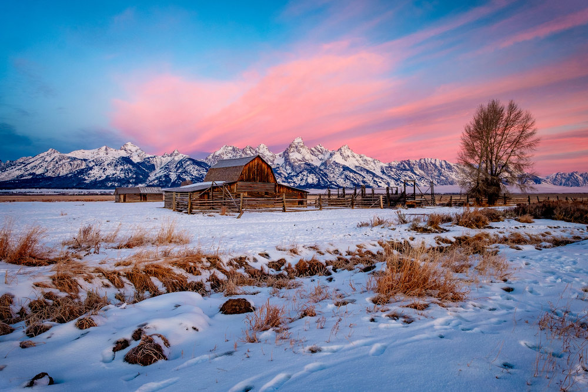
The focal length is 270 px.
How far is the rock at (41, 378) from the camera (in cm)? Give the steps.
Edge pixels: (26, 384), (54, 381)
True size ≈ 25.4 cm
Apparent size = √((54 − 26)² + (384 − 381)²) = 28 px
Depth = focal length × true size / apparent size = 270 × 25.4 / 28 = 244.9 cm
